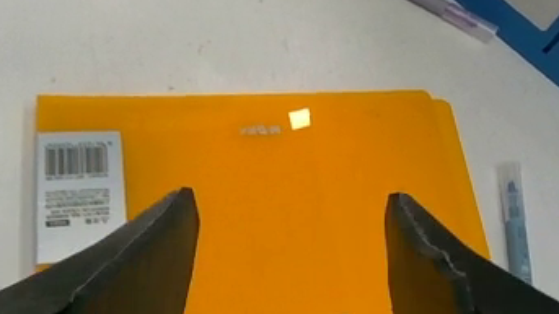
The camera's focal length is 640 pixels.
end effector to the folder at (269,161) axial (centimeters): 13.9
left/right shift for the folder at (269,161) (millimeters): left 21
